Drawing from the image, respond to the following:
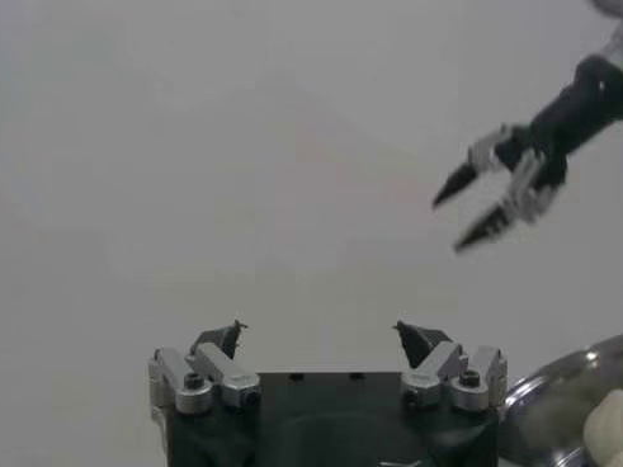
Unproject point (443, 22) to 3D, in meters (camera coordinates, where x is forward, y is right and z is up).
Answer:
(0.616, 0.191, 0.306)

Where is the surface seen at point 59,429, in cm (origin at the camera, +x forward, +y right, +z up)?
(49.7, -31.2, -24.2)

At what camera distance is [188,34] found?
0.591 m

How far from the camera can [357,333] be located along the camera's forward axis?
56.4 cm

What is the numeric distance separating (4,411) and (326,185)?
50.3 centimetres

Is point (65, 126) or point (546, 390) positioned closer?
point (546, 390)

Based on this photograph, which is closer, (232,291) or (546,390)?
(546,390)

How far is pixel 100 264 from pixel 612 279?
72.2 cm

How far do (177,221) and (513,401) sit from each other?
1.436ft

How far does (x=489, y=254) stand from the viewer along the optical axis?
2.024 feet

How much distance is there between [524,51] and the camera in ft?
2.001

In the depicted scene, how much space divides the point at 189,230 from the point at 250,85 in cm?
22.1

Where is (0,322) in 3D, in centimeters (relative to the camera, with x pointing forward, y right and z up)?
(51.7, -40.0, -11.5)

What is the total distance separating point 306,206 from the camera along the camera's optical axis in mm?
580

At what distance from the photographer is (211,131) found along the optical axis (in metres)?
0.579

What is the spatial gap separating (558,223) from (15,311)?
770 millimetres

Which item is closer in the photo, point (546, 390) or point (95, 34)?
point (546, 390)

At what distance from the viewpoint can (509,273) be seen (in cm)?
61.6

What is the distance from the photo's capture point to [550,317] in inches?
23.95

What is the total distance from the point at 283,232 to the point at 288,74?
0.227 metres

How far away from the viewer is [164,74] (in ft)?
1.898
